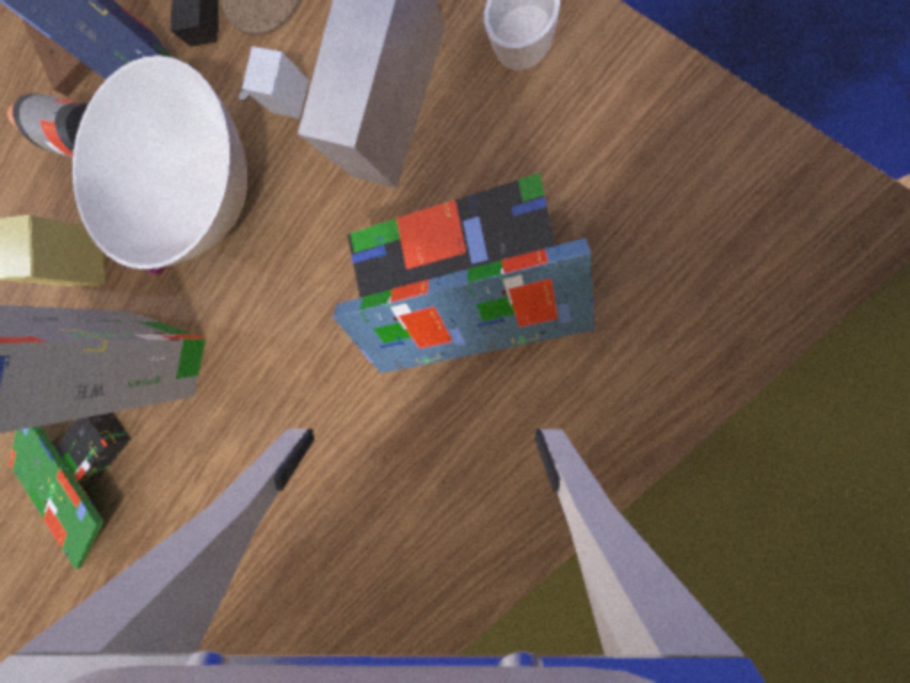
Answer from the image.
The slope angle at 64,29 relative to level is 57°.
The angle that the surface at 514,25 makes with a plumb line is 90°.
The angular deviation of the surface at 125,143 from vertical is 33°.
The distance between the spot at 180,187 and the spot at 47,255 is 0.14 m.
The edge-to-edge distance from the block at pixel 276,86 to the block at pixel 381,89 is 0.07 m.
